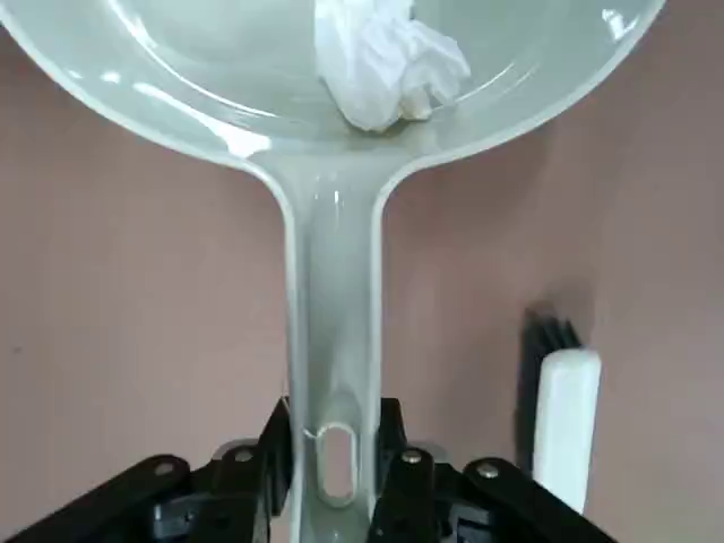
1. If I'm looking through this camera, how far away is the spot at pixel x=354, y=401?
Roughly 14.3 centimeters.
2. Which sits closer to the camera, the spot at pixel x=376, y=177 or the spot at pixel x=528, y=290, in this frame?
The spot at pixel x=376, y=177.
3. How far does the camera sit from the spot at pixel x=230, y=313?
Roughly 33.0 centimeters.
4. Quick one: depth of the spot at pixel x=704, y=69?
Roughly 28.1 centimeters.
5. I'd like the distance from the camera to the spot at pixel x=649, y=195.
Roughly 30.4 centimeters.
6. camera to the spot at pixel x=36, y=156 distance pls
Roughly 29.7 centimeters.
